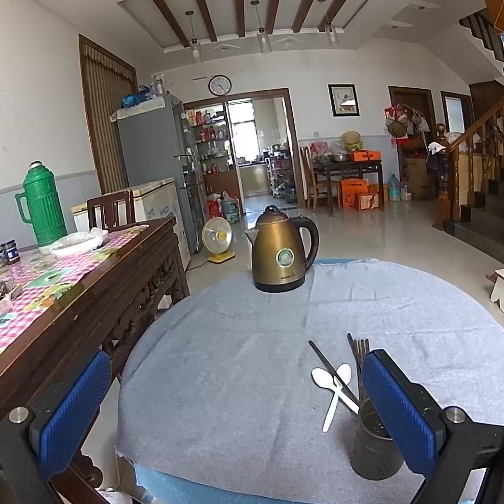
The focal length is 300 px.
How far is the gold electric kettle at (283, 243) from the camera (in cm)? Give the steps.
Real size ≈ 23.4 cm
Edge pixels: (277, 208), (291, 289)
Size in the image = √((291 - 277)² + (289 - 208)²) = 82 px
Depth = focal length · real size / size in the image = 300 · 23.4 / 82 = 85.6 cm
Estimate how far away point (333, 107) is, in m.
4.191
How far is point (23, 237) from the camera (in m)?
1.452
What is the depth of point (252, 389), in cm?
49.8
